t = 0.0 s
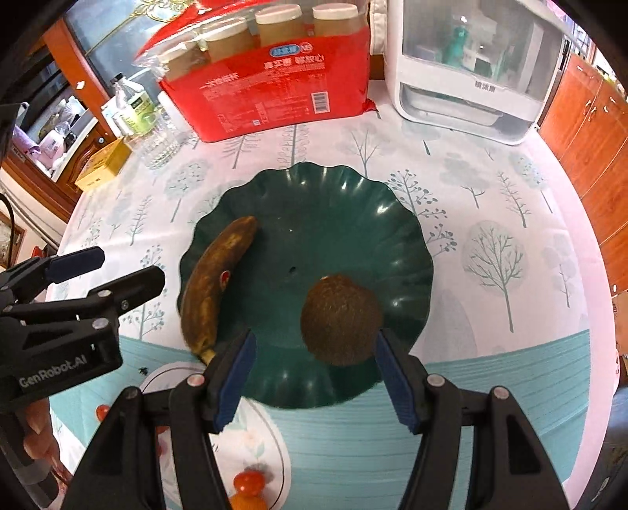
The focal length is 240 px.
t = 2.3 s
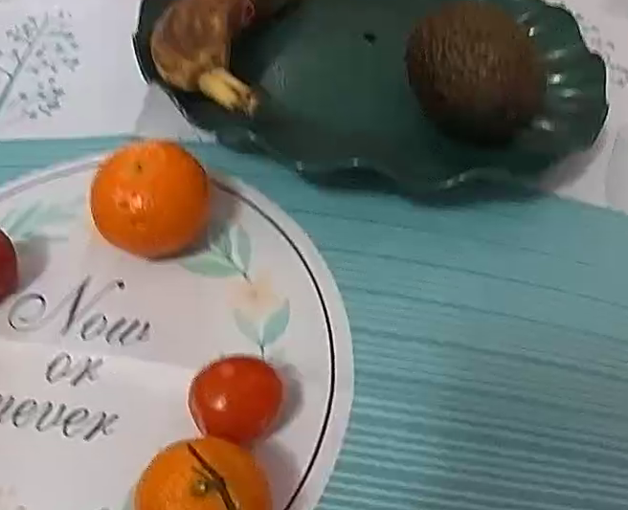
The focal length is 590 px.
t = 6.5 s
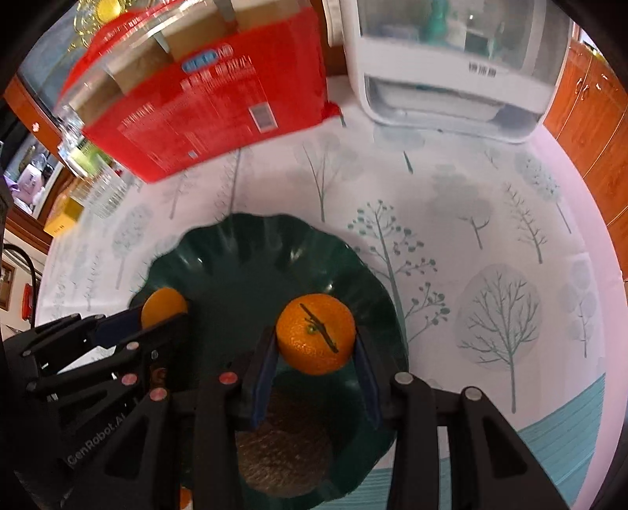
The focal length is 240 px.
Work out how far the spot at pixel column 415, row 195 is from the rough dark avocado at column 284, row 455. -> Somewhere around 21.9 cm.
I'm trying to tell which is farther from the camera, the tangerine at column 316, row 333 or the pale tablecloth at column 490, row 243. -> I'd go with the pale tablecloth.
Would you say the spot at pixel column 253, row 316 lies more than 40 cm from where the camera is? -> nope
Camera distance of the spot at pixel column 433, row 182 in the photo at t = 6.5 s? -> 19.9 cm or so.
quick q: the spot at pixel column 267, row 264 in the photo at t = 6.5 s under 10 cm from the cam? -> nope
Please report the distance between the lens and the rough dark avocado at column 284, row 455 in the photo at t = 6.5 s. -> It's about 9.2 cm away.
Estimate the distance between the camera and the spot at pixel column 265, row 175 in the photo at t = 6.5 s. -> It's about 23.5 cm away.
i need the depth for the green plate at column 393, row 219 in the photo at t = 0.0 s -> 21.5 cm, roughly.
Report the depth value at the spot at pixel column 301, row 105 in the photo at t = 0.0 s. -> Roughly 28.3 cm.
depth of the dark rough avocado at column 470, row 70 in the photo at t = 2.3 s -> Around 22.2 cm.
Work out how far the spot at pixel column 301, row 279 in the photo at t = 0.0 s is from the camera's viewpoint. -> Its depth is about 22.0 cm.
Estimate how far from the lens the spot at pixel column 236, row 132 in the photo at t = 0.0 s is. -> 31.9 cm from the camera.
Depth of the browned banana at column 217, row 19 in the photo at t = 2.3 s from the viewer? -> The browned banana at column 217, row 19 in the photo at t = 2.3 s sits about 25.3 cm away.
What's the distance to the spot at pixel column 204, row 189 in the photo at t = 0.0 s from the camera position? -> About 29.4 cm from the camera.
